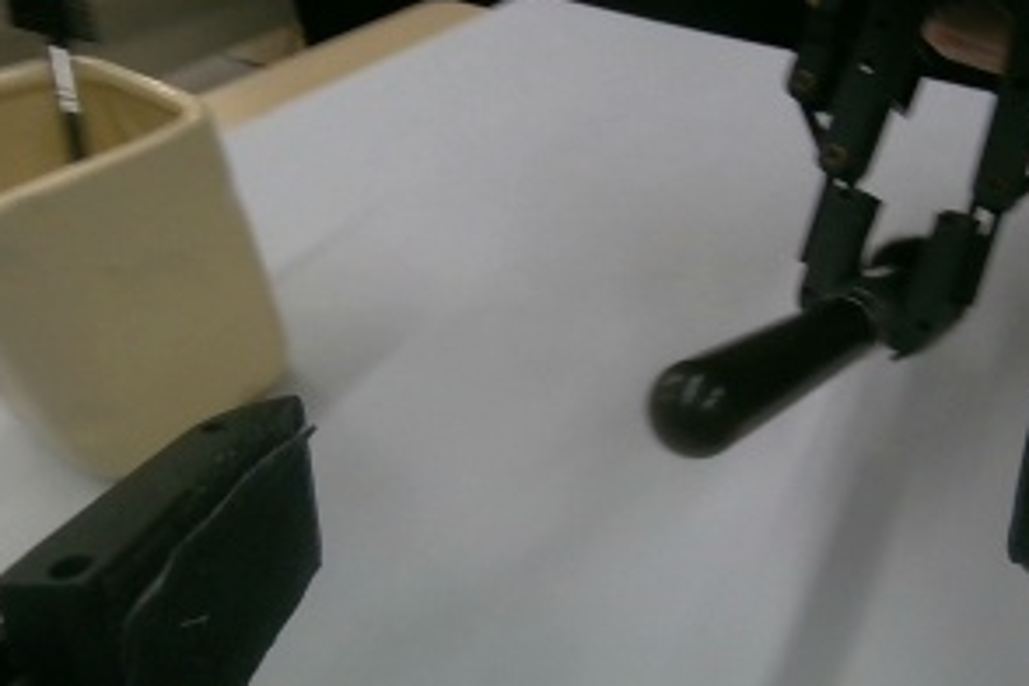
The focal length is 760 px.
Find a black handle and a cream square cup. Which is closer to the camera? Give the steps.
Black handle: pixel (726, 390), depth ≈ 12.1 cm
Cream square cup: pixel (78, 264), depth ≈ 20.3 cm
Comparison: 12.1 < 20.3
Closer to the camera: black handle
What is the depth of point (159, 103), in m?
0.23
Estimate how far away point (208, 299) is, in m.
0.24
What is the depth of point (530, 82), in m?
0.50
